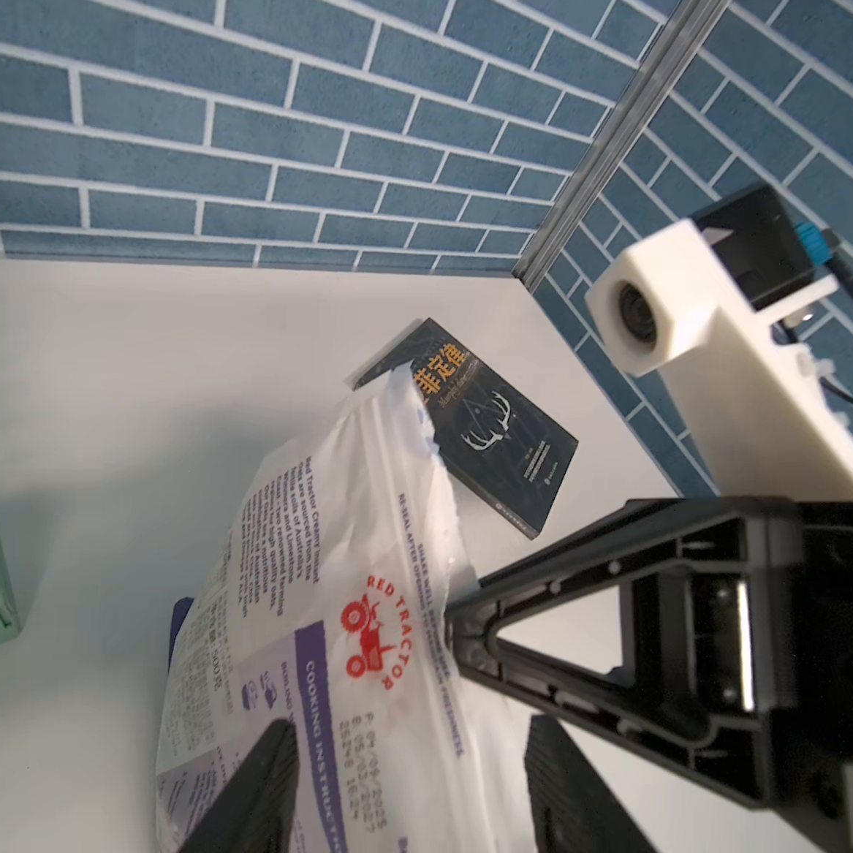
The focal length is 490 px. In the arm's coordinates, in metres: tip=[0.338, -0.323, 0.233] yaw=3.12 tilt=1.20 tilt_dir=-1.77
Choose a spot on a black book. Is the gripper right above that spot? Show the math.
Black book: at (509, 452)
Spot straight below the gripper: (352, 758)
Offset right in the image ≈ 0.191 m
Offset up in the image ≈ 0.272 m
Image right, in the arm's axes = (cos(yaw), sin(yaw)) = (cos(3.12), sin(3.12)) = (-1.000, 0.022)
Image up, in the arm's axes = (-sin(yaw), cos(yaw)) = (-0.022, -1.000)
Move = offset right × image right + offset up × image up = 0.191 × (-1.000, 0.022) + 0.272 × (-0.022, -1.000) = (-0.197, -0.268) m
Goal = tip + move = (0.338, -0.323) + (-0.197, -0.268) = (0.141, -0.591) m
Distance to move = √((-0.197)² + (-0.268)²) = 0.333 m
Lined up (within 0.02 m)? 0.333 ≥ 0.02, so no
